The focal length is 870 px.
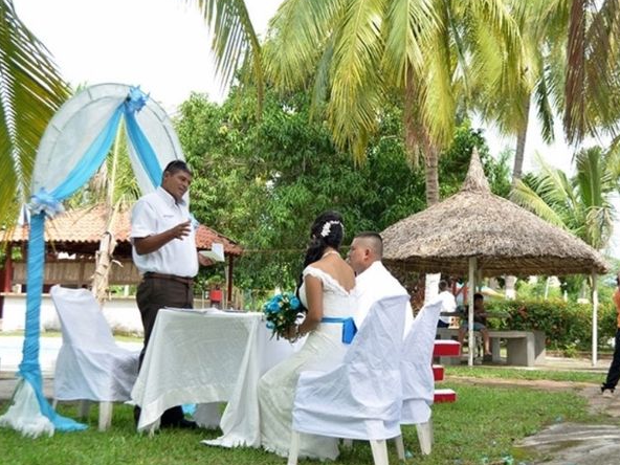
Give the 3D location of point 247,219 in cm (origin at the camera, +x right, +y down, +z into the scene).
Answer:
(-185, -39, 2594)

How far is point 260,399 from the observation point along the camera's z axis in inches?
230

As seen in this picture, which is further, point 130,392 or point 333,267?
point 130,392

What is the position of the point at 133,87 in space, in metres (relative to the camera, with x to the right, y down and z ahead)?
(-1.54, -1.26, 7.62)

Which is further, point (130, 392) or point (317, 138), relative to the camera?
point (317, 138)

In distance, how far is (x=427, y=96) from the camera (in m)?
16.8

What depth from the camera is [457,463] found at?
5681mm

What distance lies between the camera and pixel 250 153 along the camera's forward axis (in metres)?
23.9

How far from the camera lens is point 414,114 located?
18137 millimetres

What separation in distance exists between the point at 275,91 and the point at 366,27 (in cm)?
603

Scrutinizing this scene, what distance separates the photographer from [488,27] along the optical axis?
17948 millimetres

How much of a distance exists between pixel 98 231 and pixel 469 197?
12.0m

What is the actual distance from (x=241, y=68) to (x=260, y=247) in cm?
1702

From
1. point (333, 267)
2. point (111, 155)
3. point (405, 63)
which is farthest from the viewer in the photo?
point (111, 155)

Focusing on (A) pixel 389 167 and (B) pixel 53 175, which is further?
(A) pixel 389 167

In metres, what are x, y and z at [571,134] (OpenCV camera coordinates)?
(3.04, -1.14, 10.16)

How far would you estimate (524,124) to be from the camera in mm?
22022

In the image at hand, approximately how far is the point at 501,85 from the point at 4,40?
1386cm

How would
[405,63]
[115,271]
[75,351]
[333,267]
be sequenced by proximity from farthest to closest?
[115,271] → [405,63] → [75,351] → [333,267]

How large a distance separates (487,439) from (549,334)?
17048mm

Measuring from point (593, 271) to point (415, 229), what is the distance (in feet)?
12.7

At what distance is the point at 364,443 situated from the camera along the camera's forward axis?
6349mm

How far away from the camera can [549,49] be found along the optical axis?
23978mm
